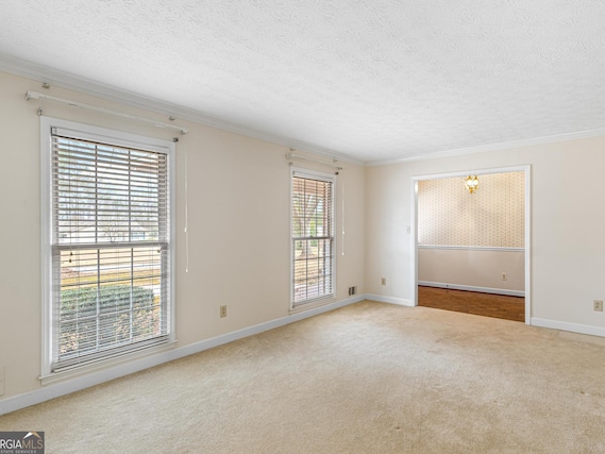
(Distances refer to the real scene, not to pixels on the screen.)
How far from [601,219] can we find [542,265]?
793mm

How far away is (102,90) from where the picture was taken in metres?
2.85

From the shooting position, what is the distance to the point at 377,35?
6.55ft

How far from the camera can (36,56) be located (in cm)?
237

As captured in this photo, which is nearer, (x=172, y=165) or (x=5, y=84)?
(x=5, y=84)

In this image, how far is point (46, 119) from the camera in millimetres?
2616

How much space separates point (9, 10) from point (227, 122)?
2009 millimetres

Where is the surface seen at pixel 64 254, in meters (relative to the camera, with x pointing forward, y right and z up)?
(2.72, -1.79, -0.21)

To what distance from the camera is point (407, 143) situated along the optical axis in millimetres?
4498

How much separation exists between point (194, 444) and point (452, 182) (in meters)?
6.56

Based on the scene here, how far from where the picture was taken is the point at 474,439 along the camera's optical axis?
2.04 m

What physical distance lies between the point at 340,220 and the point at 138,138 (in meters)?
3.13

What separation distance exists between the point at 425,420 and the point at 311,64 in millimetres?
2485

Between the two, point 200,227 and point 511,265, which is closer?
point 200,227

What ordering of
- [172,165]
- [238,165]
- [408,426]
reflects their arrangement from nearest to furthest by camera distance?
[408,426] < [172,165] < [238,165]

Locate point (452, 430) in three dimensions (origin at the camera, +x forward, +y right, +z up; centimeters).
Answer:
(215, 93, -126)

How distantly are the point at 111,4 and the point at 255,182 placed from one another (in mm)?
2445

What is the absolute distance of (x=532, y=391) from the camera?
8.55 ft

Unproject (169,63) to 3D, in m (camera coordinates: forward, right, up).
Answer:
(2.41, -0.90, 1.11)

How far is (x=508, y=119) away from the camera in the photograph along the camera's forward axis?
3498 millimetres

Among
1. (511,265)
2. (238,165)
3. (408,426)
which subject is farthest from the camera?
(511,265)

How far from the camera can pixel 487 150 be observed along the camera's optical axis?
465 centimetres
